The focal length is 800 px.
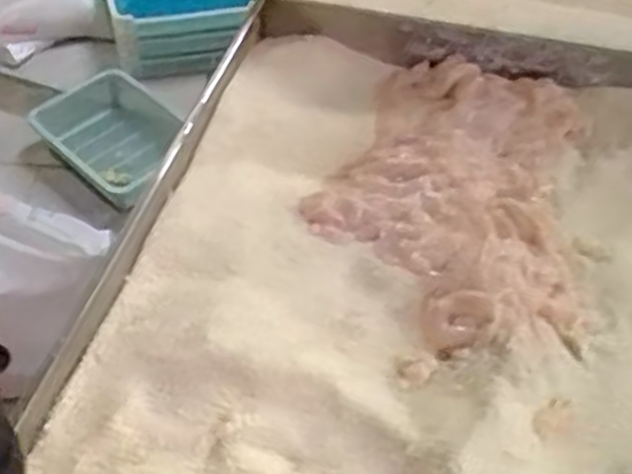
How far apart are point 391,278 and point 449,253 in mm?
50

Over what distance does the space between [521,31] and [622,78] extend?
0.105 m

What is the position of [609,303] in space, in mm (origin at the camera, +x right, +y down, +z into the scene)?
(231, 55, 699)

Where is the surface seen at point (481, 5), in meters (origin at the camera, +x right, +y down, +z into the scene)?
(0.153, -0.223, 0.820)

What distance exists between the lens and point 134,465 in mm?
510

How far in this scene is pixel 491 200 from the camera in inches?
29.30

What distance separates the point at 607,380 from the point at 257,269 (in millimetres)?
276

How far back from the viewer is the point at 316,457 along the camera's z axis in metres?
0.550

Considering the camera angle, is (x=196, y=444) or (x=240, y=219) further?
(x=240, y=219)

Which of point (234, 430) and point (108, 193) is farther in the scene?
point (108, 193)

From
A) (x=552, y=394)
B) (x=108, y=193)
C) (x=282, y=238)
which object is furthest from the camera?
(x=108, y=193)

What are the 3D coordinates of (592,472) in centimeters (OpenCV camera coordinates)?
(18.7, 16.4, 59.3)

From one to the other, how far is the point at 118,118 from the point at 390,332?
1453mm

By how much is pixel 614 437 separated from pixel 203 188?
377mm

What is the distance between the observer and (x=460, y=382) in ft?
2.005

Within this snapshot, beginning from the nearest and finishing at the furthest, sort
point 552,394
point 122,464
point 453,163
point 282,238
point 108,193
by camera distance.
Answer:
point 122,464 < point 552,394 < point 282,238 < point 453,163 < point 108,193

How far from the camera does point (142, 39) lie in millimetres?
2053

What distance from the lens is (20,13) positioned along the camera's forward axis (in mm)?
2099

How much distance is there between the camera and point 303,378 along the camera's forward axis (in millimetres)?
575

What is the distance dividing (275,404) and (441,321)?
0.528 feet

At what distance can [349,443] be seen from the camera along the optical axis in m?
0.559

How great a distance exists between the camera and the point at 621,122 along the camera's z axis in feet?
2.713

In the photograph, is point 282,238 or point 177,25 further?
point 177,25
